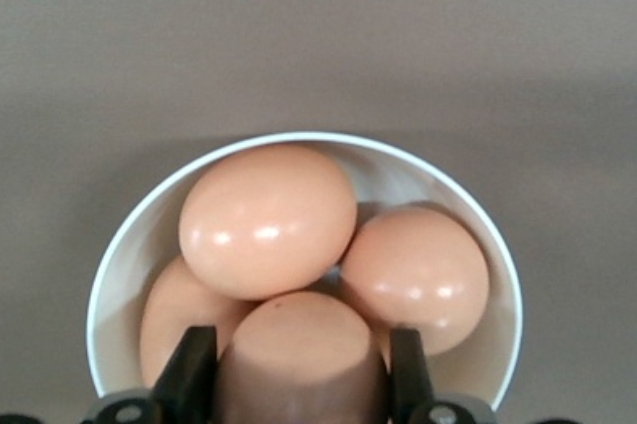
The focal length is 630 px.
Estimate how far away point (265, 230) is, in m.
0.155
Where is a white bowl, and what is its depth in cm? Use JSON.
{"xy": [392, 177], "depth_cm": 19.0}
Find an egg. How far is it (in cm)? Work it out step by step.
Position in the image: (413, 269)
Opposite edges: (353, 242), (483, 308)
Span in pixels = sqrt((483 - 353)^2 + (308 - 242)^2) = 146 px
Real span ≈ 3.9 cm
Distance = focal length * real span / span in pixels = 630 * 3.9 / 146 = 16.8 cm
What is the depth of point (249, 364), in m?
0.138
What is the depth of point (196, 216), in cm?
15.7
